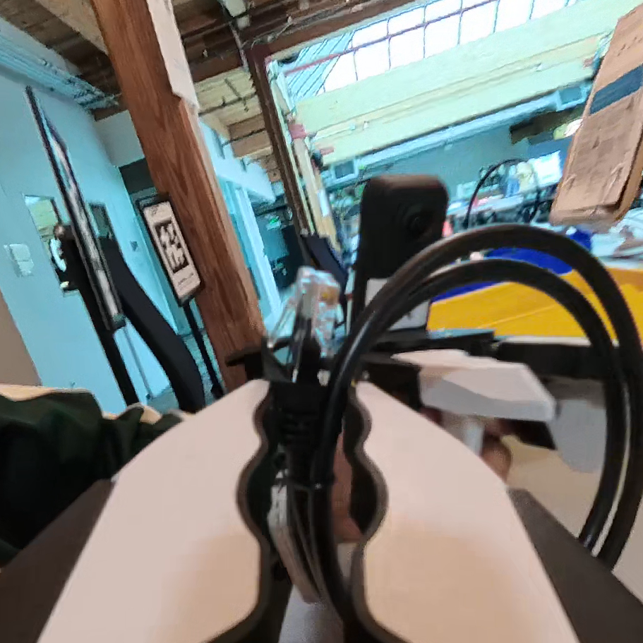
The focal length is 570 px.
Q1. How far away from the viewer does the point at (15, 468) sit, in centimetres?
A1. 39.0 cm

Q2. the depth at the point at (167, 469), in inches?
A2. 3.7 in

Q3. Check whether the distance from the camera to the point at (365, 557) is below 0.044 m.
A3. no

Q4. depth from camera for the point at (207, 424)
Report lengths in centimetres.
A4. 10.8 cm

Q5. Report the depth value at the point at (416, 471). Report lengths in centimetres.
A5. 9.6 cm

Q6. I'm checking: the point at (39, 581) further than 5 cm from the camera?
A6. yes

